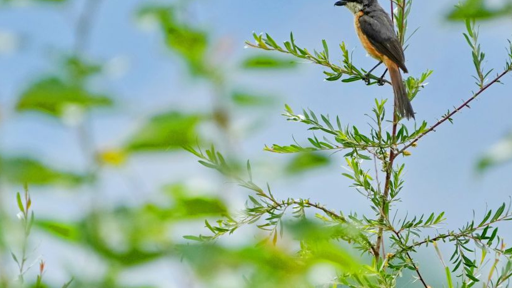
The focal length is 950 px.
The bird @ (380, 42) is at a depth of 152.9 cm.
